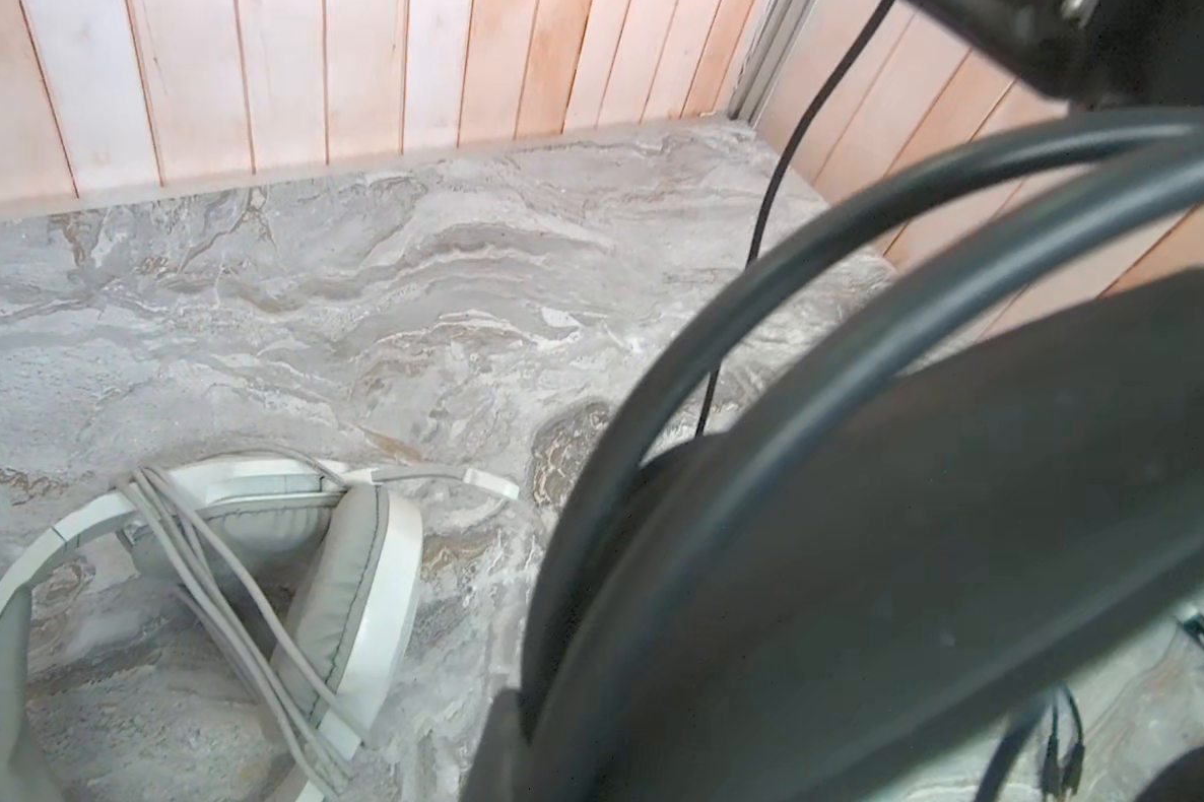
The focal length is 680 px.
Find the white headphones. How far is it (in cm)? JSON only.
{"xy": [258, 507], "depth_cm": 33.9}
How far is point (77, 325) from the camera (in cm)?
47.8
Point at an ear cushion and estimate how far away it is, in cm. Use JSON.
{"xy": [326, 608], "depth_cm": 30.3}
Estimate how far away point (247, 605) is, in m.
0.31
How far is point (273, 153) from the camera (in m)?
0.64
